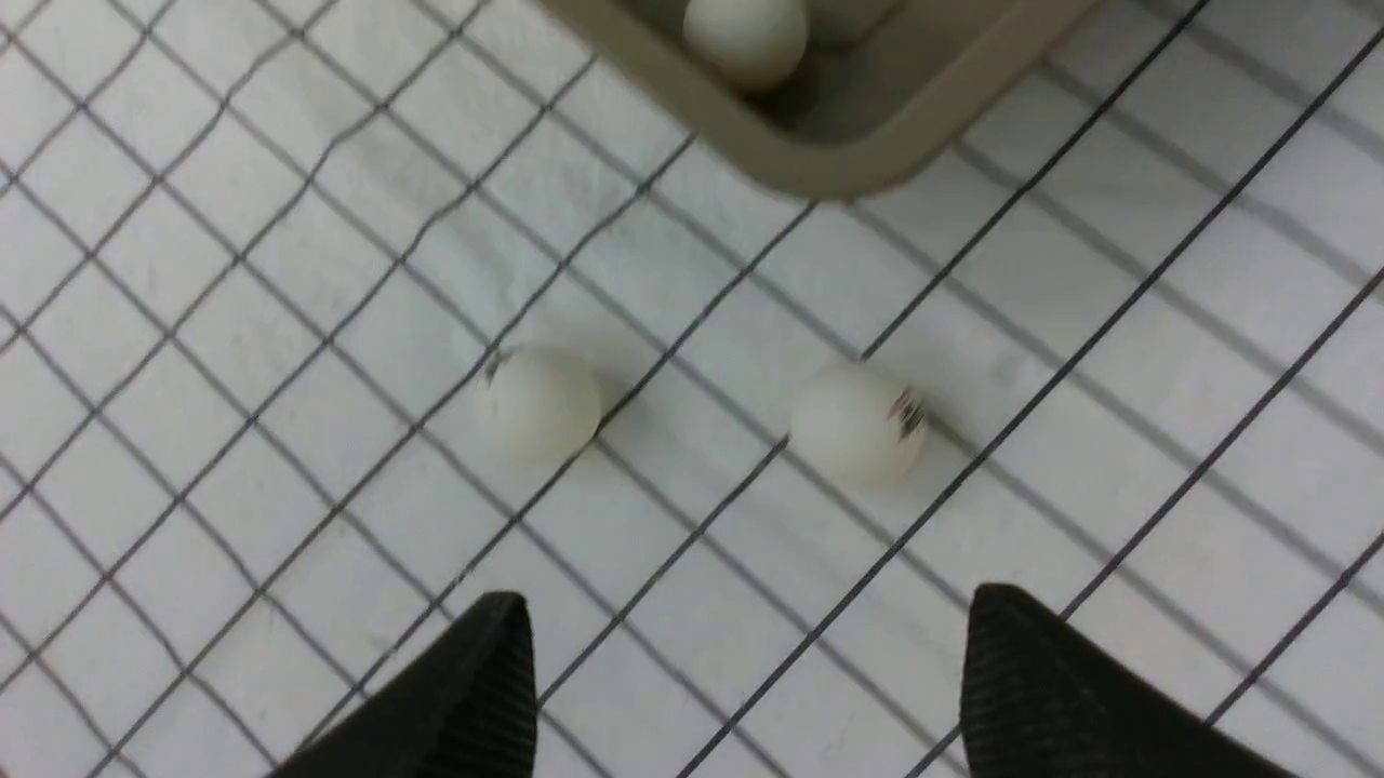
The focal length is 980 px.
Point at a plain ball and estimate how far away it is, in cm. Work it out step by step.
Location: (747, 34)
Endpoints: (688, 47), (806, 47)
Apparent span = 806 − 688 = 118 px
Physical span ≈ 3.7 cm
Distance from the camera = focal length × physical span / apparent span = 980 × 3.7 / 118 = 30.7 cm
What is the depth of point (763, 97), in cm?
33.0
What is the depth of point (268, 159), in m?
0.36
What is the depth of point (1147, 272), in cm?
30.2
